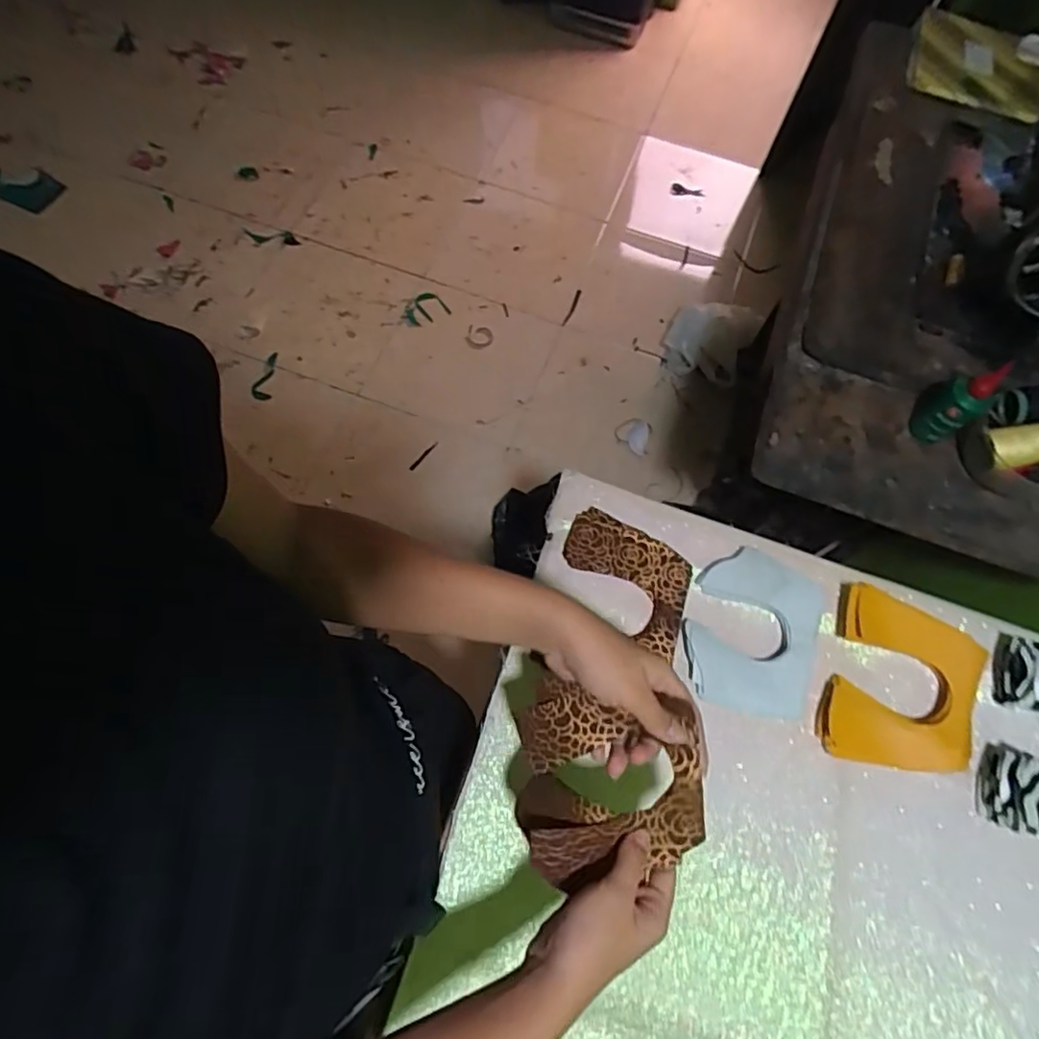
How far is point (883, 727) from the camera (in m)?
0.552
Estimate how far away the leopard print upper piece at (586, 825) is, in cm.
43.2
